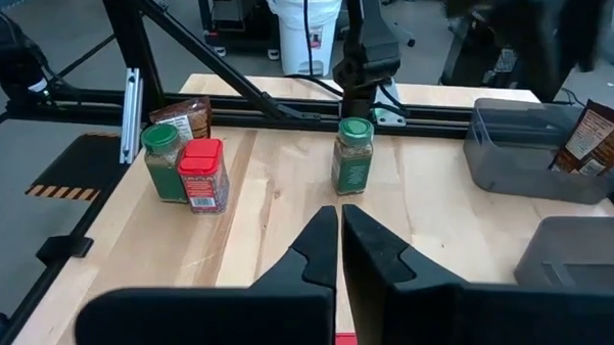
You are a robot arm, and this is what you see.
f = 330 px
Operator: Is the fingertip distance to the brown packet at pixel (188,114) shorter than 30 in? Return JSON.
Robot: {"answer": true}
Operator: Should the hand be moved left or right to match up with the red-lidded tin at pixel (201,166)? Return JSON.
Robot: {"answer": "left"}
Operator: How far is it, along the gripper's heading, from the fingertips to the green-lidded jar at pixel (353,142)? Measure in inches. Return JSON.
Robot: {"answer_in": 12}
